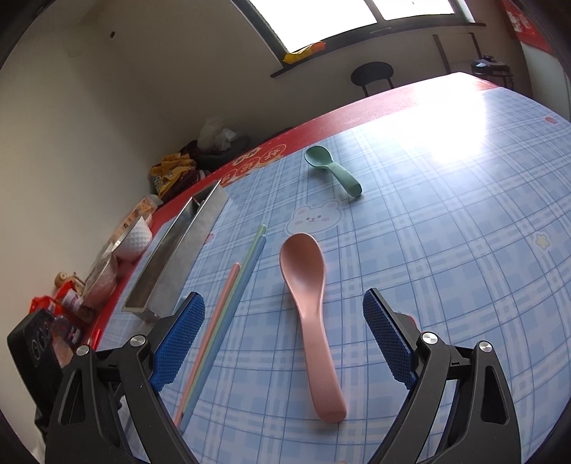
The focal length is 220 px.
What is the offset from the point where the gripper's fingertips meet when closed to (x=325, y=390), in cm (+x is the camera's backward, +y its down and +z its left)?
(3.4, 4.5, -2.2)

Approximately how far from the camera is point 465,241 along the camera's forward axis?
118 millimetres

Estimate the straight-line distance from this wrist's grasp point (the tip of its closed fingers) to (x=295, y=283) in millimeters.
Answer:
40

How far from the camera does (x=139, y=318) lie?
292 millimetres

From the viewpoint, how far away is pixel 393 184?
201 millimetres

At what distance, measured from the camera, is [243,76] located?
1.02 meters

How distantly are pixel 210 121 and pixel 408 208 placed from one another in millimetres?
1183

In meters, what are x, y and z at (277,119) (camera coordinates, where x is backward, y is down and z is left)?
(-1.182, -0.698, 0.025)

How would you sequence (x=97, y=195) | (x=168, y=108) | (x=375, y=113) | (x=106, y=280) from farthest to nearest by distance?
(x=168, y=108) > (x=97, y=195) > (x=106, y=280) > (x=375, y=113)

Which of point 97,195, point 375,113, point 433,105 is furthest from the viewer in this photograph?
point 97,195

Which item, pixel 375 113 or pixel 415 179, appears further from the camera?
pixel 375 113

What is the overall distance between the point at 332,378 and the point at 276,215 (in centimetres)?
21.2

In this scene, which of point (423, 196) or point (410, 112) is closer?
point (423, 196)

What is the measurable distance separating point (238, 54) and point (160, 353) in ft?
4.60

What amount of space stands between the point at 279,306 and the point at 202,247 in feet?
0.67

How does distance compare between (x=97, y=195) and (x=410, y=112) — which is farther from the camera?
(x=97, y=195)

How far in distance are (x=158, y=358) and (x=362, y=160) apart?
0.29 metres

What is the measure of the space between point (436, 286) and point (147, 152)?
55.03 inches

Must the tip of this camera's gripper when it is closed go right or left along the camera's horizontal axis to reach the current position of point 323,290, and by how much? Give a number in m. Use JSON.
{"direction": "right", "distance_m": 0.028}

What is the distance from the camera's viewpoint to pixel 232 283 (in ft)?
0.73

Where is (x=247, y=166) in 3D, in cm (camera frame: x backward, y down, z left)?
(-52.0, -17.3, 8.3)

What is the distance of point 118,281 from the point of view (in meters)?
0.52

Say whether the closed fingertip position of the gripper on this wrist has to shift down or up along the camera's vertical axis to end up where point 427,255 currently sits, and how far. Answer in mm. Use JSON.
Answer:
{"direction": "up", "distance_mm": 23}

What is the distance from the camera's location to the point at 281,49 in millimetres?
945

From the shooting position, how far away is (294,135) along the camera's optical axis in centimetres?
50.8

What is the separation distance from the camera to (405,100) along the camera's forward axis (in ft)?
1.12

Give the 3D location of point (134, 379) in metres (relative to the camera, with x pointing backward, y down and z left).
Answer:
(-0.047, 0.045, 0.046)
